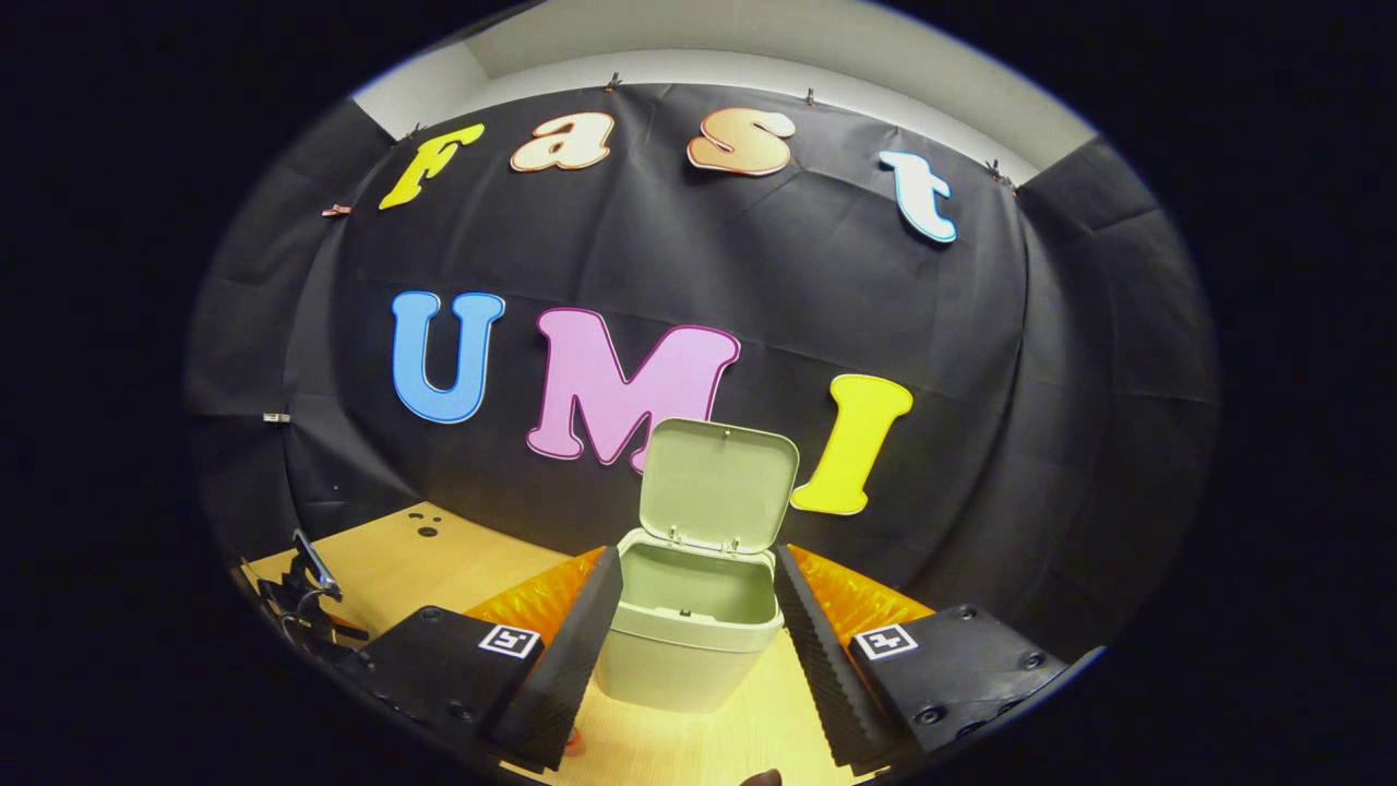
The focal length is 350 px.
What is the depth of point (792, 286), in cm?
53.4
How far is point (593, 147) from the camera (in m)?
0.50
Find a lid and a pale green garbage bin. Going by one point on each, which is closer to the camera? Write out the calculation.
Lid: at (720, 467), depth ≈ 43.6 cm
Pale green garbage bin: at (695, 623), depth ≈ 25.5 cm
Compare the depths: 25.5 < 43.6
Answer: pale green garbage bin
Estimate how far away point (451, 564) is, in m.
0.54
